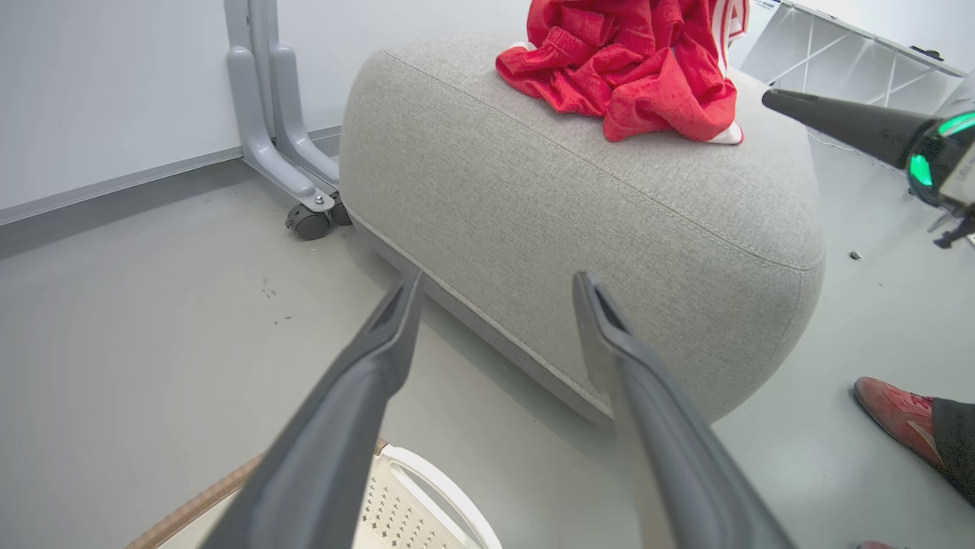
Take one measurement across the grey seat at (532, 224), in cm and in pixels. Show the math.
Physical size ≈ 51.5 cm
Opposite edges: (342, 193), (821, 272)
Size in pixels = √((821 − 342)² + (272 − 193)²) = 485 px
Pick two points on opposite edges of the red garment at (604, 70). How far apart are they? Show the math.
Physical size ≈ 21.0 cm
Opposite edges: (497, 70), (726, 70)
Size in pixels = 726 − 497 = 229 px
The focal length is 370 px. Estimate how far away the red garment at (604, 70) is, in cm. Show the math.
Distance = focal length × physical size / size in pixels = 370 × 21.0 / 229 = 33.9 cm
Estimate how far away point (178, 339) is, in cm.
43.5
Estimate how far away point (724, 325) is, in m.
0.295
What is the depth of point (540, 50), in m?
0.340
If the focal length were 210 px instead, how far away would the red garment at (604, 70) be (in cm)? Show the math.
Distance = focal length × physical size / size in pixels = 210 × 21.0 / 229 = 19.3 cm
